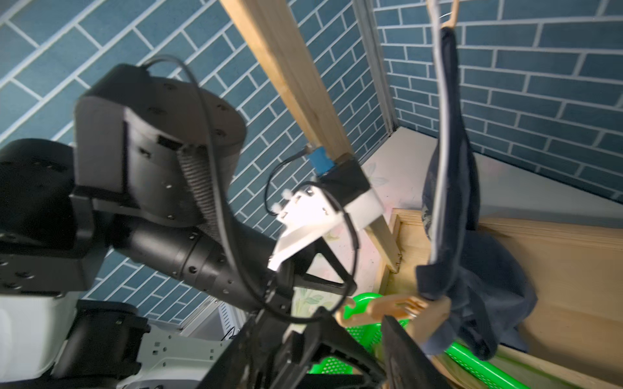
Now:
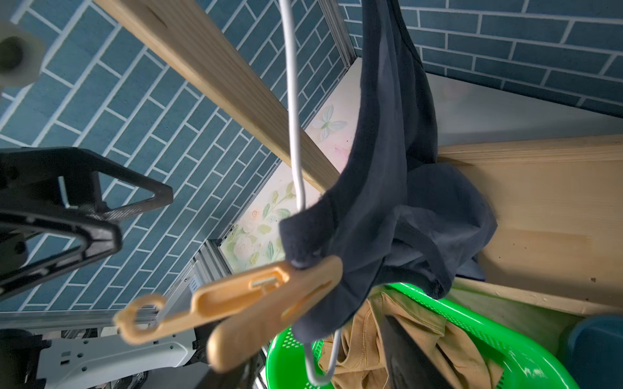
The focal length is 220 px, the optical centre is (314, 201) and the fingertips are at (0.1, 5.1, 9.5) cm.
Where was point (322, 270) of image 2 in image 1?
[444, 303]
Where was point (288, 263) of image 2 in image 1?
[419, 295]
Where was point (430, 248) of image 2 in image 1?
[480, 308]
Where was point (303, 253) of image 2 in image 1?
[435, 290]
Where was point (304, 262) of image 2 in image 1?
[434, 296]
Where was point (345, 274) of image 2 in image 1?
[450, 311]
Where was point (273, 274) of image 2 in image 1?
[406, 300]
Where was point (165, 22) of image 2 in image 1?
[319, 119]
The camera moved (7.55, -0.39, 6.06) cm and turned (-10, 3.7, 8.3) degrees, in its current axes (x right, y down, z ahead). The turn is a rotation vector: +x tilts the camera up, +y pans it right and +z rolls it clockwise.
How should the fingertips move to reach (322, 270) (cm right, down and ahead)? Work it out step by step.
In image 1: (444, 303)
Lens distortion: small
Corrected for the turn = (444, 303) rotated by (10, -3.7, -8.3) degrees = (429, 240)
Parallax in x = 429 - 322 = 107 px
Pixels from centre = 429 - 314 = 115 px
Depth = (focal length * move right - pixels from centre * move ahead) / parallax = (220 * 7.55 - 115 * 6.06) / 107 = (1661 - 696.9) / 107 = 964.1 / 107 = 9.0 cm
Right of the camera ≈ 0.3 cm
Down from the camera ≈ 2.6 cm
From the fingertips = (right, down, depth) - fingertips = (0.3, 2.6, 9.0) - (0.1, 5.1, 9.5) = (0.2, -2.5, -0.5) cm
Between the fingers? no
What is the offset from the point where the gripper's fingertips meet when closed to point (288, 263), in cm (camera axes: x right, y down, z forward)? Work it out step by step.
In image 1: (419, 295)
Lens distortion: small
Corrected for the turn = (419, 295) rotated by (10, -3.7, -8.3) degrees = (406, 237)
Parallax in x = 406 - 288 = 118 px
Pixels from centre = 406 - 314 = 92 px
Depth = (focal length * move right - pixels from centre * move ahead) / parallax = (220 * 7.55 - 92 * 6.06) / 118 = (1661 - 557.52) / 118 = 1103.48 / 118 = 9.4 cm
Right of the camera ≈ -1.1 cm
Down from the camera ≈ 2.4 cm
From the fingertips = (right, down, depth) - fingertips = (-1.1, 2.4, 9.4) - (0.1, 5.1, 9.5) = (-1.2, -2.7, -0.1) cm
Between the fingers? no
